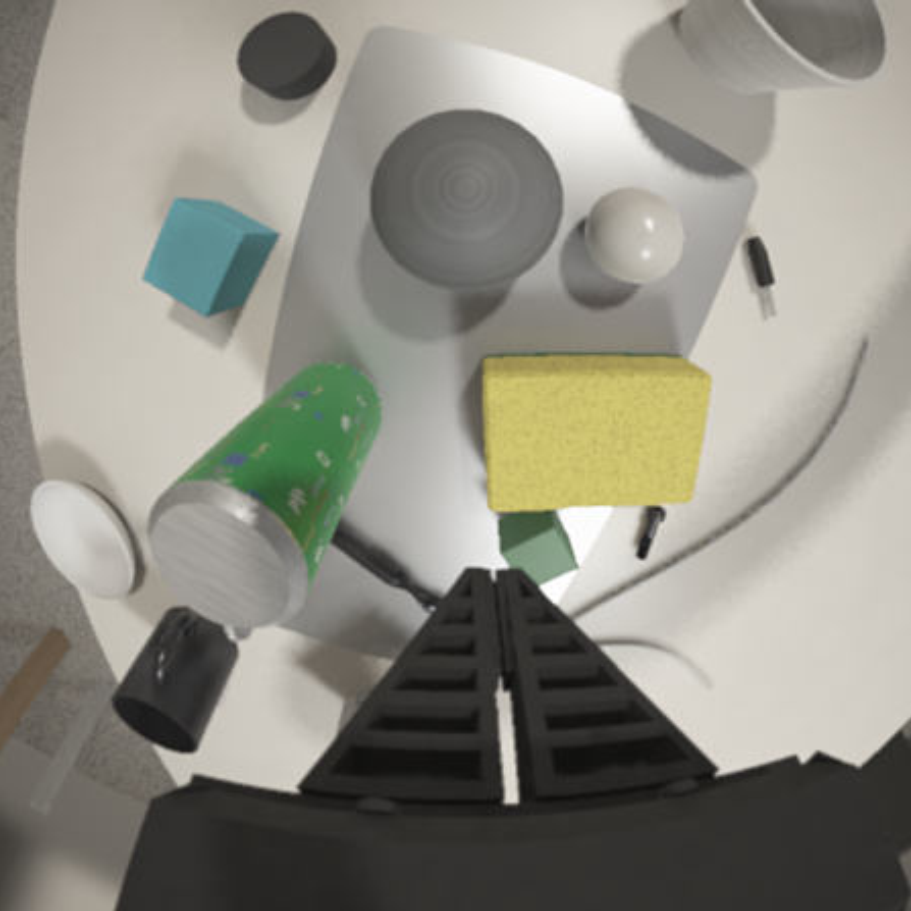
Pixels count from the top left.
I'd like the distance from the camera to the block near (208,255).
Options: 11.5 cm | 31.9 cm | 22.7 cm | 16.2 cm
16.2 cm
Please check if the fingers are aligned to the sponge near (592,429) within 3.9 cm.
Options: Yes | No
No
Relative to my gripper, is the can near (268,500) on the left or the right?
Options: left | right
left
What offset, measured in the gripper's frame, separates the fingertips from the ball near (465,200)?
Options: left: 0.5 cm, up: 8.1 cm, forward: 7.5 cm | left: 0.5 cm, down: 8.1 cm, forward: 7.5 cm
left: 0.5 cm, up: 8.1 cm, forward: 7.5 cm
To get my fingers lined up with the block near (208,255), which way and how far do I move sideways?
Options: left: 11.0 cm | right: 11.0 cm
left: 11.0 cm
How much should the hand move up or down, in its own frame, to line up with the can near (268,500)? Use cm.
Up: 0.7 cm
